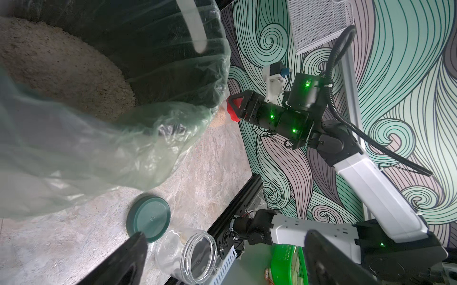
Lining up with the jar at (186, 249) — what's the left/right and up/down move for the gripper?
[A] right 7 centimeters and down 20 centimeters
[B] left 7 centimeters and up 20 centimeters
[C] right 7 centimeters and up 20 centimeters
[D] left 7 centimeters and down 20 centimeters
[D]

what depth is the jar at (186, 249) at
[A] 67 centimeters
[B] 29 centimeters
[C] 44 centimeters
[B]

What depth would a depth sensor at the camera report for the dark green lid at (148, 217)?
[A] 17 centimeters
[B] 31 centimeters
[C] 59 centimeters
[B]

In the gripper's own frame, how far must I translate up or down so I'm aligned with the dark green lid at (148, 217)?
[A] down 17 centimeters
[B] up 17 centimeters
[A]

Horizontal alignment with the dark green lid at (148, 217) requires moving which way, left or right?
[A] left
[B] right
[A]

